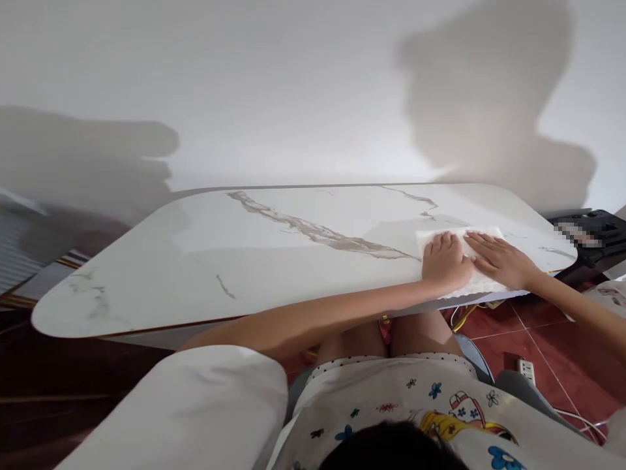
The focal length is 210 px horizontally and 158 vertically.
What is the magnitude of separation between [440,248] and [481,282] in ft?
0.32

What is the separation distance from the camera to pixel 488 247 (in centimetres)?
26.4

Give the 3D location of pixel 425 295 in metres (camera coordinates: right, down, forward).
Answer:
(0.125, 0.102, 0.232)

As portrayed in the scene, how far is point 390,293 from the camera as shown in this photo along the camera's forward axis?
9.30 inches

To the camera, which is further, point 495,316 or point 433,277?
point 495,316

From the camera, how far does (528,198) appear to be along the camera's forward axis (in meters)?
0.55

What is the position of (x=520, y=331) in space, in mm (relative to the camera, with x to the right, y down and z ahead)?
(1010, 711, 766)

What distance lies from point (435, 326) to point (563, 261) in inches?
14.62

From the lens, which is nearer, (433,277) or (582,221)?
(433,277)

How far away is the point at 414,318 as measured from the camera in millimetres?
516

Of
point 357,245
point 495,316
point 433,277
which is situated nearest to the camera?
point 433,277

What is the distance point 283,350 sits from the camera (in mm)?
230

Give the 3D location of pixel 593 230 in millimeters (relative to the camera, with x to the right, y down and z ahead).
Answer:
(923, -21, 385)

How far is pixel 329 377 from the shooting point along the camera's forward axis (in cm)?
44.6

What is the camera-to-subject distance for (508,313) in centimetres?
85.3

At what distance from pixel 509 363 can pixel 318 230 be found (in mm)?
1167

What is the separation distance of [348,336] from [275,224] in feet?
1.21

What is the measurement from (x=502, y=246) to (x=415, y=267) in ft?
0.52

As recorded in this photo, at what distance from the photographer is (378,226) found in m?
0.43

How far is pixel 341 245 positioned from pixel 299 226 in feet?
0.38

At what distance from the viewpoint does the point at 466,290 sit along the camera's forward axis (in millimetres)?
247

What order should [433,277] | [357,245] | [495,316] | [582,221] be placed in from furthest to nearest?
1. [495,316]
2. [582,221]
3. [357,245]
4. [433,277]

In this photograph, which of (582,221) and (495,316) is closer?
(582,221)
